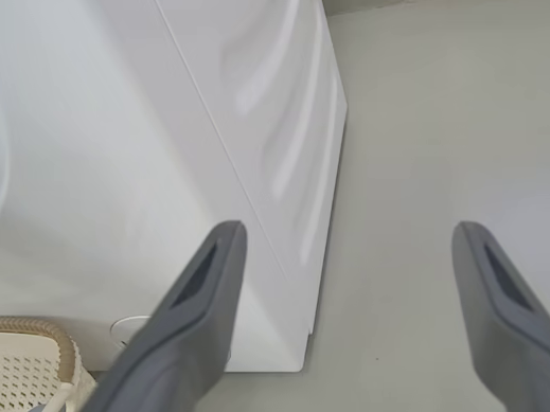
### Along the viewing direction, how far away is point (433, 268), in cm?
53.0 cm

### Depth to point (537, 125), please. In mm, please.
619 mm

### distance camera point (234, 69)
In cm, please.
37.3 cm

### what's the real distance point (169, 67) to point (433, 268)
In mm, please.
353 mm

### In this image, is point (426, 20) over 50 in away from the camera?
no

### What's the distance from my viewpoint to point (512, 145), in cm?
61.0 cm

